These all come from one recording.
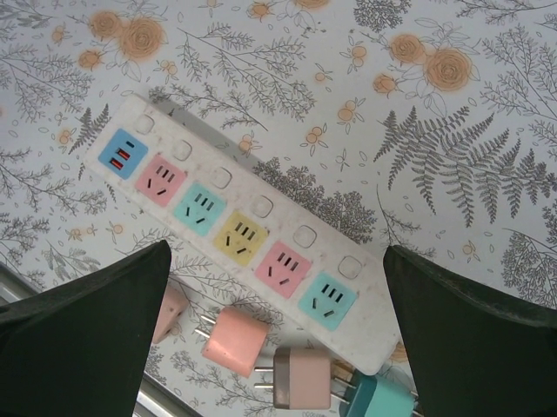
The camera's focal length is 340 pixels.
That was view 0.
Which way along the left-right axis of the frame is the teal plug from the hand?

Right

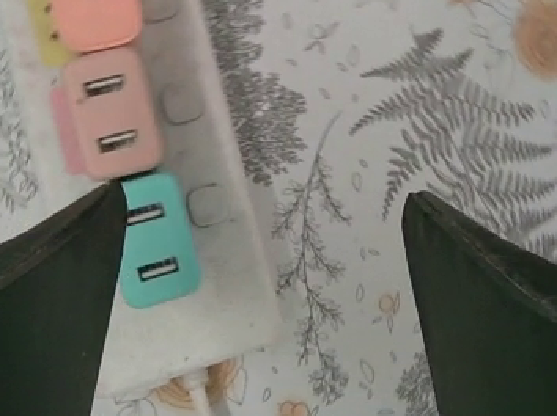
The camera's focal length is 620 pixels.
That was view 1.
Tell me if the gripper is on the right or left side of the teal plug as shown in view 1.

Right

